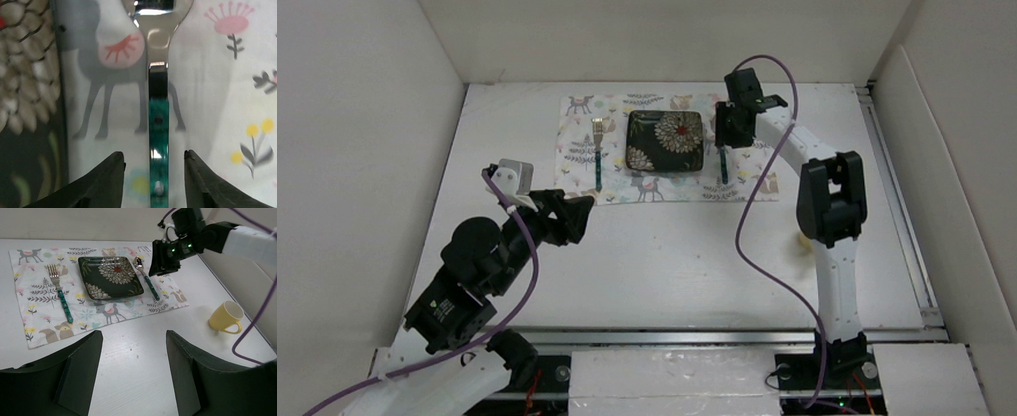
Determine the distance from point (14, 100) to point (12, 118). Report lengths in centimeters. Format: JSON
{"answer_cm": 1.3}
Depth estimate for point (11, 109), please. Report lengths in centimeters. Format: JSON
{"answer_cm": 17.8}
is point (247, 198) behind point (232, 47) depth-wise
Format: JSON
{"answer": false}
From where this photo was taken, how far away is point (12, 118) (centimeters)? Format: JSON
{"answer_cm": 18.0}
